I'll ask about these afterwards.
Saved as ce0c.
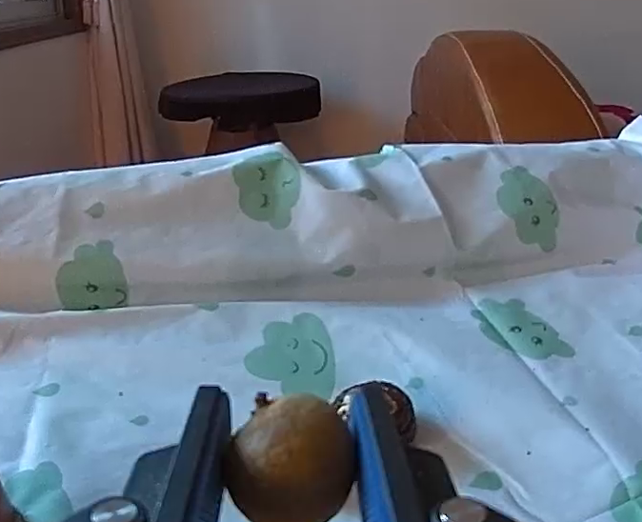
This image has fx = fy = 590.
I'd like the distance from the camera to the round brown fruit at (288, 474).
~0.10 m.

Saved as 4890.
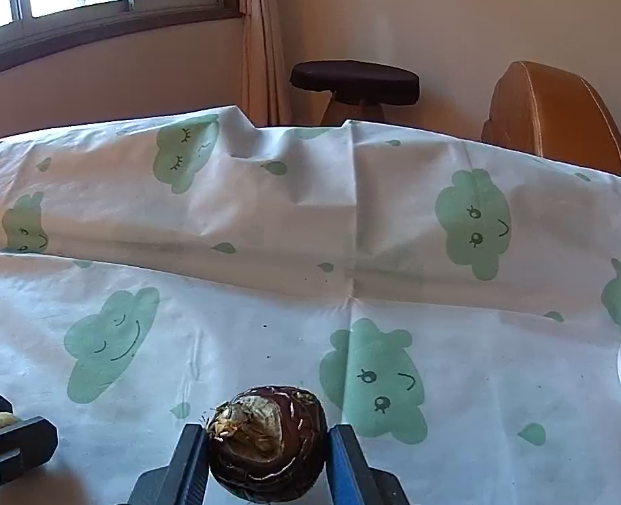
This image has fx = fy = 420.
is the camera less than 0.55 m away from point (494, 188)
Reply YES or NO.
YES.

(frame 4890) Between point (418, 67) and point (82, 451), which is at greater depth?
Point (418, 67).

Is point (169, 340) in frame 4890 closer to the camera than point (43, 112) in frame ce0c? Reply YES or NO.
YES.

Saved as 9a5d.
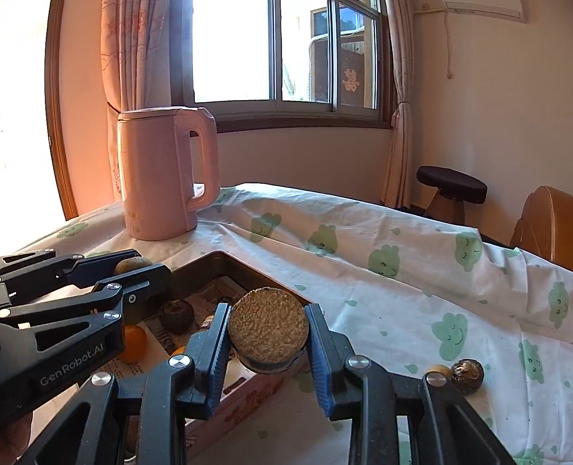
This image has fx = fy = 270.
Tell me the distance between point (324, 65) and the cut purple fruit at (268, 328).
~1.90 m.

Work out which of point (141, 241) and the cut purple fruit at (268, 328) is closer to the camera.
The cut purple fruit at (268, 328).

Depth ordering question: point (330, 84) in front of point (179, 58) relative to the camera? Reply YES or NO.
NO.

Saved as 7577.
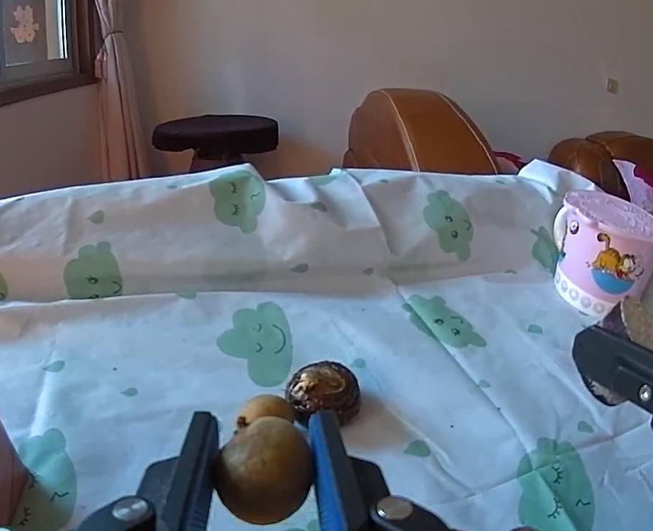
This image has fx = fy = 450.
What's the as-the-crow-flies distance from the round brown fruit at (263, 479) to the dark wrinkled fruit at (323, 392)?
~0.11 m.

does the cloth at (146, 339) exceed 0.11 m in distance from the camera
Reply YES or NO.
YES.

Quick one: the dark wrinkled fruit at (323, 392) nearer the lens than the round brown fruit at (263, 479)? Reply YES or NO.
NO.

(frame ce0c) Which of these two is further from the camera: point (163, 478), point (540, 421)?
Point (540, 421).

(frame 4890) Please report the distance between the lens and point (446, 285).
~0.21 m.

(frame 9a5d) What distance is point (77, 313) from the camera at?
~0.09 m.

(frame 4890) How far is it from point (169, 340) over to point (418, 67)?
~2.26 m.

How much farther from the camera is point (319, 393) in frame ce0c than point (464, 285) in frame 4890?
0.05 m.

